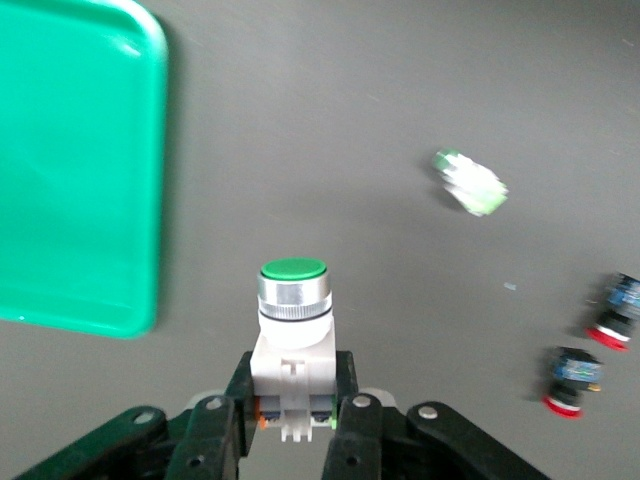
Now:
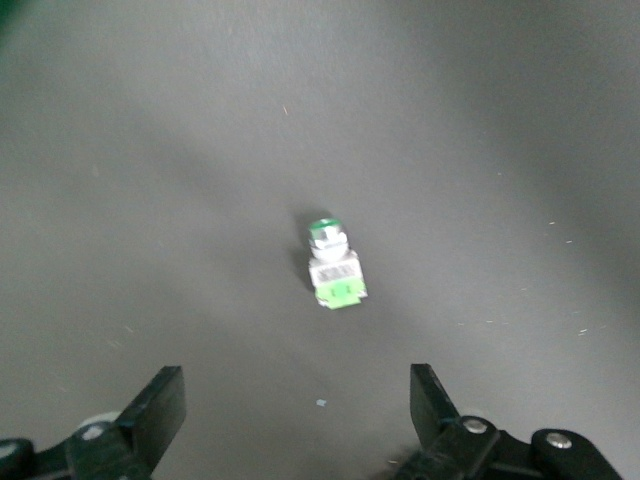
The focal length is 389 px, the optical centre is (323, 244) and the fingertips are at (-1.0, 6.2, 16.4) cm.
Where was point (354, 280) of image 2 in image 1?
[491, 183]
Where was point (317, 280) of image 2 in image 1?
[465, 198]
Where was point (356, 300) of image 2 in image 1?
[503, 198]
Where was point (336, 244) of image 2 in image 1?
[460, 164]
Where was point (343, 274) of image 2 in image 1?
[479, 184]
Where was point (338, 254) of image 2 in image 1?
[468, 171]
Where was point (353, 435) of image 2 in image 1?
[547, 296]
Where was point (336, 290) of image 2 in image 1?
[481, 198]
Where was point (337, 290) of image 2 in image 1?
[482, 197]
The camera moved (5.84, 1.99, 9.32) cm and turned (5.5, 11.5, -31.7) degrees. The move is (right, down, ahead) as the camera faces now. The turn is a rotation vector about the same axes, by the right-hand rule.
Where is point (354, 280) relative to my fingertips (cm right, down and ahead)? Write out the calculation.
Same point in image 1: (491, 183)
Lens distortion: small
With the camera's turn undone = (491, 183) rotated by (-5.5, -11.5, 31.7) degrees = (405, 292)
Disparity in x = 405 - 354 = 51 px
Pixels from centre = 405 - 323 = 82 px
Depth = (focal length * move right - pixels from centre * move ahead) / disparity = (389 * 5.84 - 82 * 9.32) / 51 = (2271.76 - 764.24) / 51 = 1507.52 / 51 = 29.6 cm
Right of the camera = (x - centre x) * depth / focal length = (354 - 323) * 29.6 / 389 = 2.4 cm
Down from the camera = (y - centre y) * depth / focal length = (280 - 244) * 29.6 / 389 = 2.7 cm
From the fingertips = (right, down, depth) - fingertips = (2.4, 2.7, 29.6) - (-1.0, 6.2, 16.4) = (3.4, -3.5, 13.2) cm
Would the fingertips close on that exact spot? no
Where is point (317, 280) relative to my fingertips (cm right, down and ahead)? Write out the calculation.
Same point in image 1: (465, 198)
Lens distortion: small
With the camera's turn undone = (465, 198) rotated by (-5.5, -11.5, 31.7) degrees = (378, 292)
Disparity in x = 378 - 317 = 61 px
Pixels from centre = 378 - 323 = 55 px
Depth = (focal length * move right - pixels from centre * move ahead) / disparity = (389 * 5.84 - 55 * 9.32) / 61 = (2271.76 - 512.6) / 61 = 1759.16 / 61 = 28.8 cm
Right of the camera = (x - centre x) * depth / focal length = (317 - 323) * 28.8 / 389 = -0.4 cm
Down from the camera = (y - centre y) * depth / focal length = (280 - 244) * 28.8 / 389 = 2.7 cm
From the fingertips = (right, down, depth) - fingertips = (-0.4, 2.7, 28.8) - (-1.0, 6.2, 16.4) = (0.6, -3.5, 12.4) cm
Would the fingertips close on that exact spot? no
